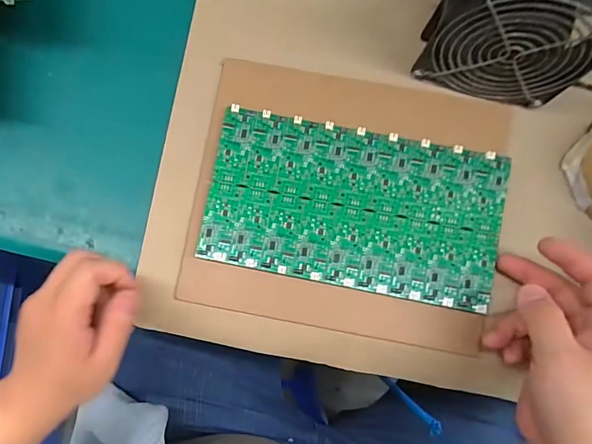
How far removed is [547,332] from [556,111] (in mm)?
256

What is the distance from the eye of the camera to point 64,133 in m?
0.39

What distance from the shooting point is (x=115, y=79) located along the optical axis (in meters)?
0.41

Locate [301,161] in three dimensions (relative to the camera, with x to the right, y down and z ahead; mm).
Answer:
(1, -50, 401)

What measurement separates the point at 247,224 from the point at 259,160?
58 mm

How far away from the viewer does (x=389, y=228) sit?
397 millimetres

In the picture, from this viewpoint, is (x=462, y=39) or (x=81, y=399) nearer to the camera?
(x=81, y=399)

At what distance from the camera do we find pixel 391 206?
401 mm

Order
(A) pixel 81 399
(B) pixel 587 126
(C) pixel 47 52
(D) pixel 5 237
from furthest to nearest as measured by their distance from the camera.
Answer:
(B) pixel 587 126
(C) pixel 47 52
(D) pixel 5 237
(A) pixel 81 399

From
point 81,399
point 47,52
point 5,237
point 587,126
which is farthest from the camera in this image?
point 587,126

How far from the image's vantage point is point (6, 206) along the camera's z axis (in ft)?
1.21

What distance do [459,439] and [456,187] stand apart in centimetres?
34.4

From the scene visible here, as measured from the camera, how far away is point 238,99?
1.352ft

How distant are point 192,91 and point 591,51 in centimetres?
30.4

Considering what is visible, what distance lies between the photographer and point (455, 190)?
412 mm

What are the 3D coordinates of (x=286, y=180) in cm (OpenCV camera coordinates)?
(-1.1, -3.4, 39.5)

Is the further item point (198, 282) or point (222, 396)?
point (222, 396)

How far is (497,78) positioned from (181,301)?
0.33 m

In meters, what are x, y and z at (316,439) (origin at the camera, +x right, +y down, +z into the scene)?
(0.024, 0.261, 0.505)

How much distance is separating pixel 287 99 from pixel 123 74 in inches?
6.05

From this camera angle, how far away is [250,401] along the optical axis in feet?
1.62

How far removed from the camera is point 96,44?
0.42 metres

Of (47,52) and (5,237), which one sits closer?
(5,237)
